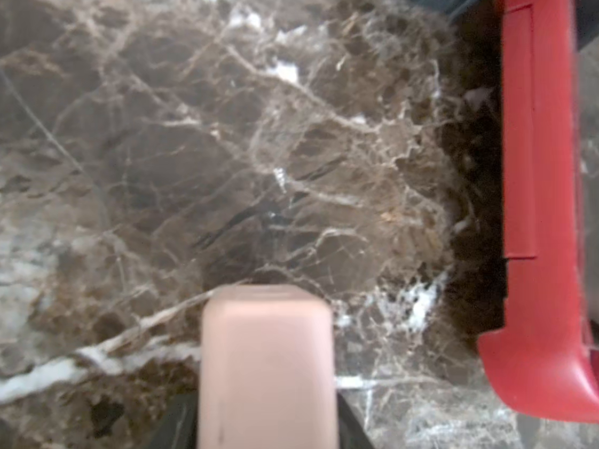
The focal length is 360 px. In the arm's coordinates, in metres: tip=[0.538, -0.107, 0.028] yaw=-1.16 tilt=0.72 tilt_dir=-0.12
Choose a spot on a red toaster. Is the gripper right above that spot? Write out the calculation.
Red toaster: pixel (536, 167)
Where the gripper would land: (256, 412)
Offset right in the picture ≈ 0.090 m
Offset up in the picture ≈ 0.067 m
Picture right, in the arm's axes = (cos(yaw), sin(yaw)) = (cos(-1.16), sin(-1.16)) = (0.399, -0.917)
Picture up, in the arm's axes = (-sin(yaw), cos(yaw)) = (0.917, 0.399)
Move = offset right × picture right + offset up × picture up = 0.090 × (0.399, -0.917) + 0.067 × (0.917, 0.399) = (0.097, -0.056) m
Goal = tip + move = (0.538, -0.107) + (0.097, -0.056) = (0.635, -0.163) m
Distance to move = √(0.097² + (-0.056)²) = 0.112 m
Lined up (within 0.02 m)? 0.112 ≥ 0.02, so no
